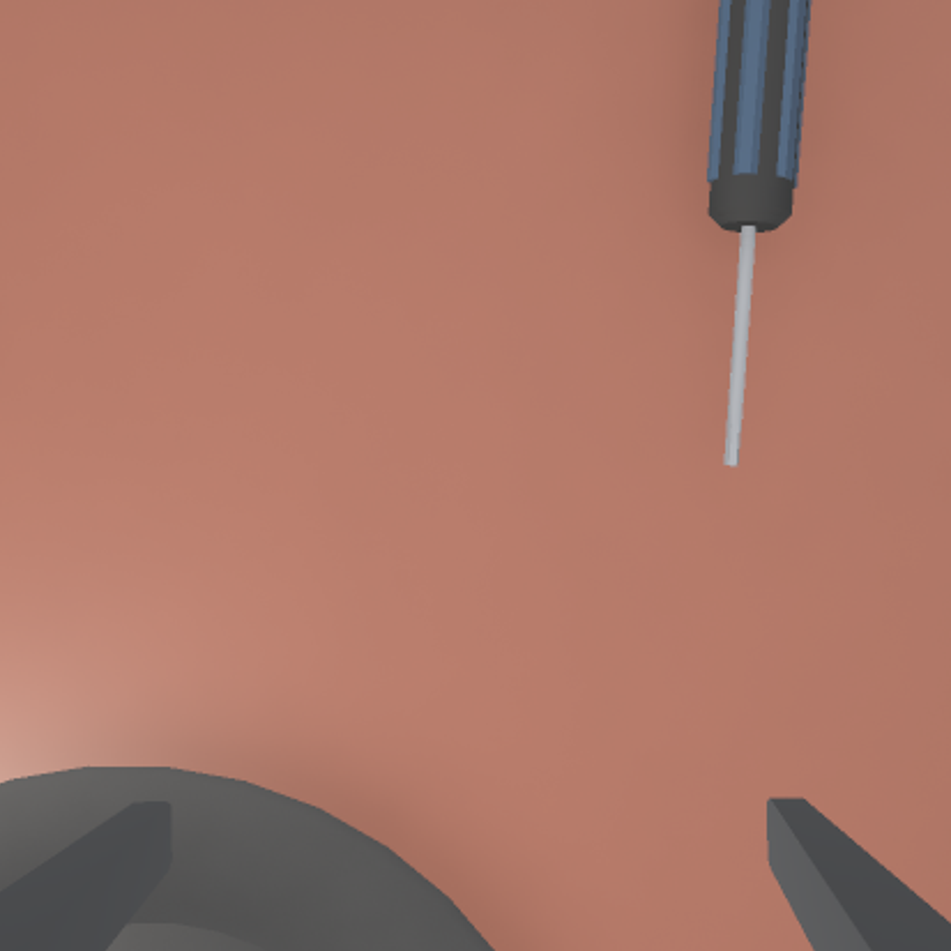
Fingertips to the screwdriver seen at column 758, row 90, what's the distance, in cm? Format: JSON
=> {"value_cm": 16.6}
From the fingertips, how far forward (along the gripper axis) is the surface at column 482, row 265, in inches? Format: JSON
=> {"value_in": 3.7}
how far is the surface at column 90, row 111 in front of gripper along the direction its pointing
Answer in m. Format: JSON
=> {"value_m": 0.094}
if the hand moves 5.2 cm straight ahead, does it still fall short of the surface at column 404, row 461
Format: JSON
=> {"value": true}
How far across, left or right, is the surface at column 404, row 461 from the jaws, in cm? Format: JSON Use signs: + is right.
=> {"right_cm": -2.3}
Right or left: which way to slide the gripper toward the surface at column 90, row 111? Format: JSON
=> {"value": "left"}
